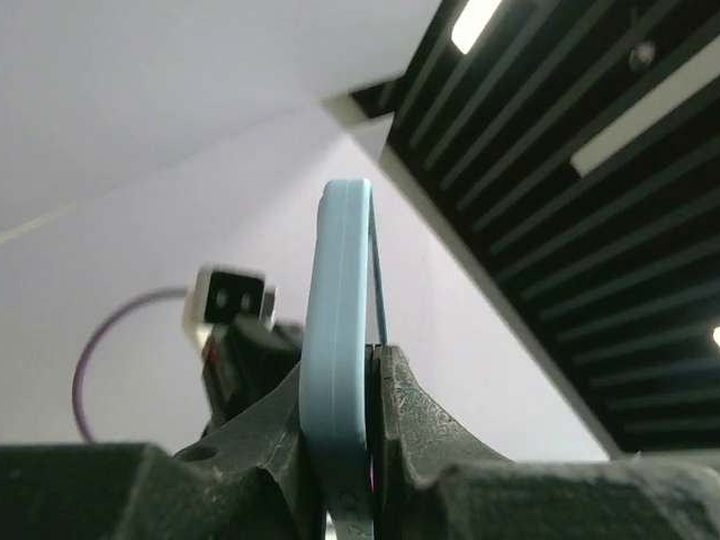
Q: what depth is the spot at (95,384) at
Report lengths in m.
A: In camera coordinates, the spot at (95,384) has a depth of 0.77 meters.
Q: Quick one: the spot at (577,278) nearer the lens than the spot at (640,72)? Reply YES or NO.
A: NO
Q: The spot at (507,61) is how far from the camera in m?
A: The distance from the camera to the spot at (507,61) is 2.26 meters.
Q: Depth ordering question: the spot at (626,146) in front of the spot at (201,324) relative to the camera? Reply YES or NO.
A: NO
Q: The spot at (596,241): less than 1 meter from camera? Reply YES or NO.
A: NO
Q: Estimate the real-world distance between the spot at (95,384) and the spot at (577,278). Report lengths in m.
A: A straight line from the spot at (95,384) to the spot at (577,278) would be 2.36 meters long.
